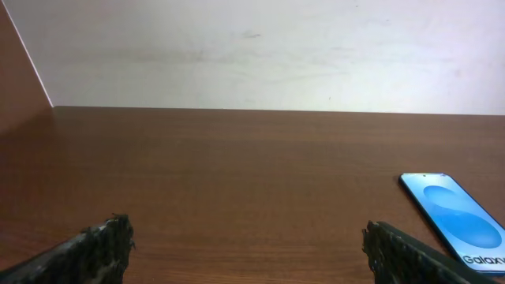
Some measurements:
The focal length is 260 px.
Q1. how far is the phone at (470, 233) away from the gripper tips
A1. Looks like 329 mm.

